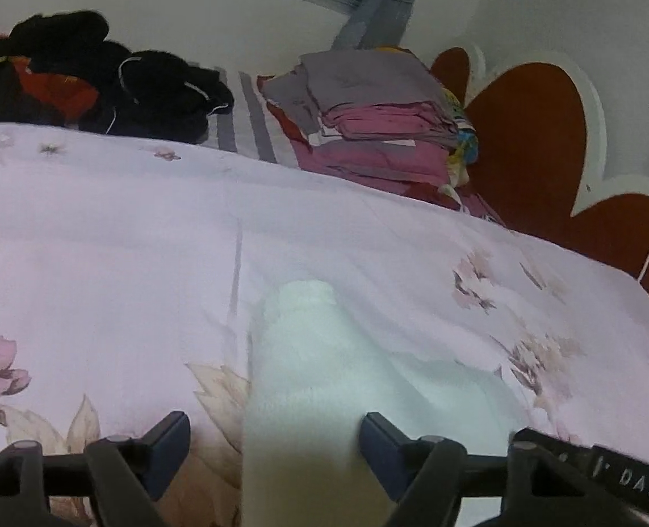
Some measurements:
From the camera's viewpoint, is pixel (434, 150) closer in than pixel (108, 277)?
No.

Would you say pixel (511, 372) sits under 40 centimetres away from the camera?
Yes.

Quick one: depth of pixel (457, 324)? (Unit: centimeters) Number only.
34.1

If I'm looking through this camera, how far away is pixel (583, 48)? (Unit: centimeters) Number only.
111.4

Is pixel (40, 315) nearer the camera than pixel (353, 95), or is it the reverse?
pixel (40, 315)

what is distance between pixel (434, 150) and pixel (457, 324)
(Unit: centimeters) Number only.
104.2

